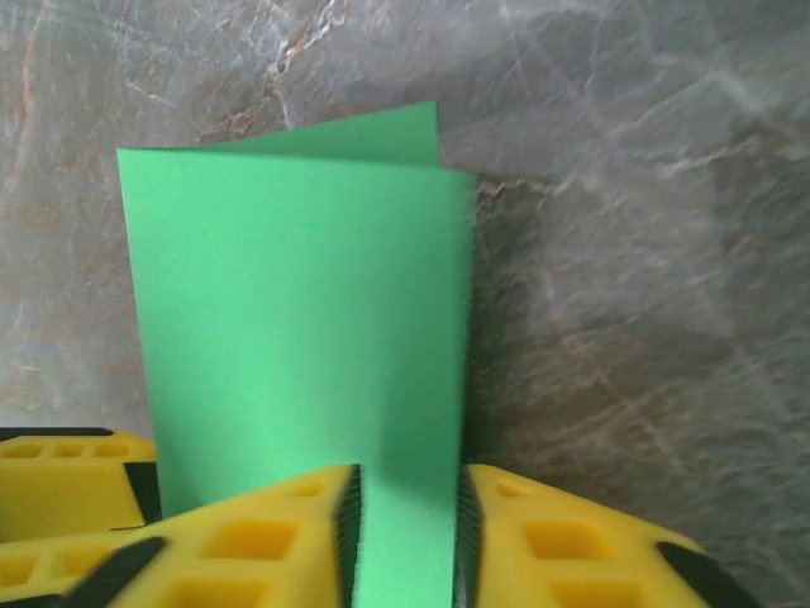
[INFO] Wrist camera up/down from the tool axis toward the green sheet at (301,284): up
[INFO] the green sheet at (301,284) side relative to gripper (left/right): left
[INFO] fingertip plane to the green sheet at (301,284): 2 cm
